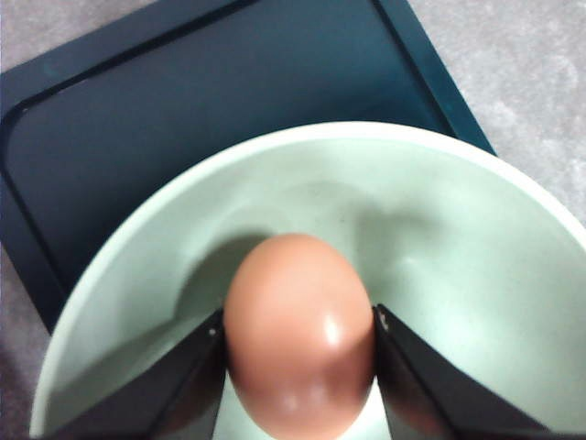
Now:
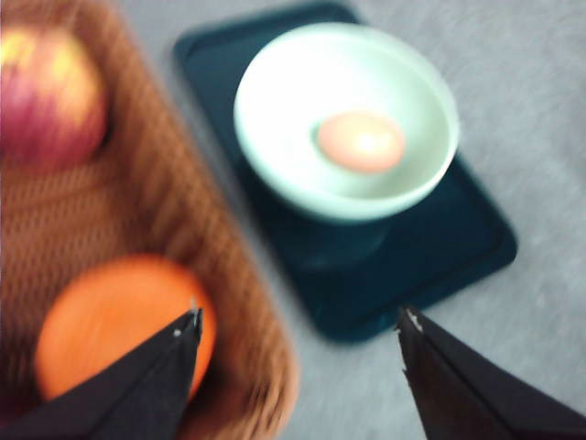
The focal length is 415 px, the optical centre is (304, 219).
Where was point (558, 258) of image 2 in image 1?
out of view
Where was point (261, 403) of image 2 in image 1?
out of view
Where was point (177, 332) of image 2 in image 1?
on the gripper
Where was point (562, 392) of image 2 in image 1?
out of view
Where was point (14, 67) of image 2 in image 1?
out of view
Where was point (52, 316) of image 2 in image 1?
out of view
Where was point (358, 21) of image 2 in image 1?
out of view
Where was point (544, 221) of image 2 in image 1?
out of view
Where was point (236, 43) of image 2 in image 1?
[92, 101]
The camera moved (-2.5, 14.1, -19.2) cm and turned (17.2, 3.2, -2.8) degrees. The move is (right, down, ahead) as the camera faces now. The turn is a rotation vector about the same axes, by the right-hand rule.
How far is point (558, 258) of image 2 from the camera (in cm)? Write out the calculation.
In image 1: out of view, so can't triangulate
Estimated depth ≈ 31.0 cm
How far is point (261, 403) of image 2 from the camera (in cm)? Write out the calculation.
In image 1: out of view, so can't triangulate
Estimated depth ≈ 17.9 cm
